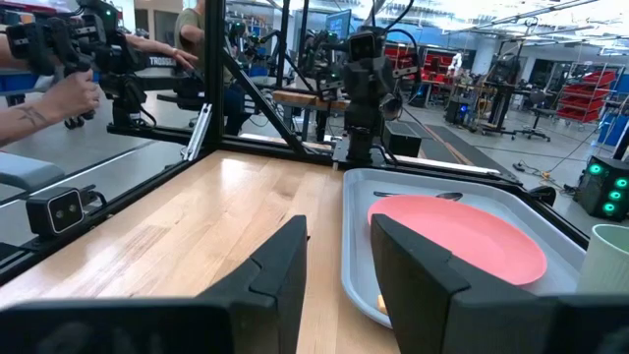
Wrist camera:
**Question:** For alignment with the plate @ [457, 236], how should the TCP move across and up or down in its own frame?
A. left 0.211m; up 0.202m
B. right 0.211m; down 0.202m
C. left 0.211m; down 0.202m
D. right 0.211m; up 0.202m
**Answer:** B

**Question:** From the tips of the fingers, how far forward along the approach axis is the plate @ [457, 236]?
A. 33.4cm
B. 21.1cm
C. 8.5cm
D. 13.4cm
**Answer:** A

